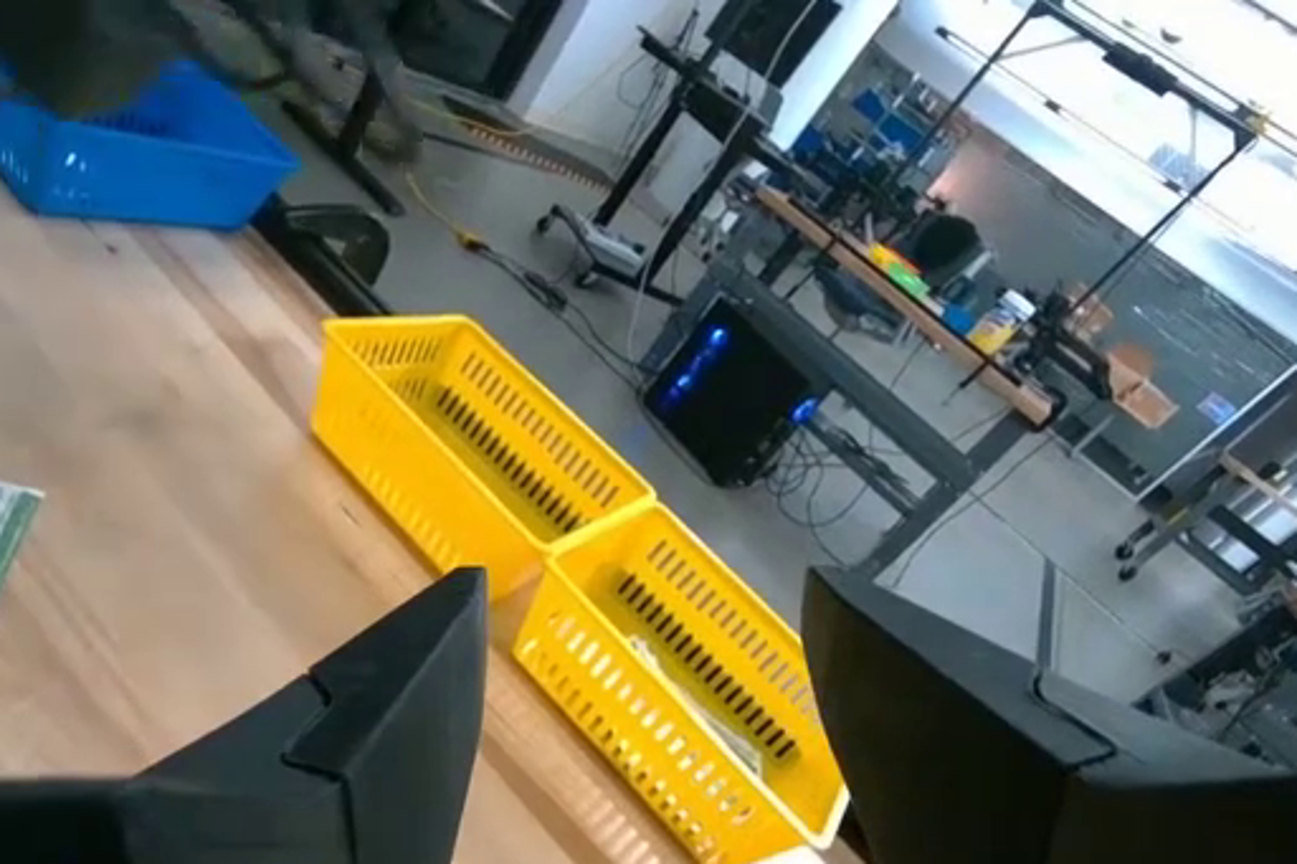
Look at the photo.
**i wonder if the yellow plastic bin at pixel <642, 682> is wider than 20 centimetres
Return a boolean.**
False

**From where this photo was taken, how far away is the blue bin at pixel <178, 163>?**
44.0 centimetres.

**How far is the yellow plastic bin at pixel <642, 682> from where the picture was taken?**
32.1 centimetres.

**How far is it from the yellow plastic bin at pixel <642, 682> over to the blue bin at pixel <178, 163>?**
36.5 centimetres.

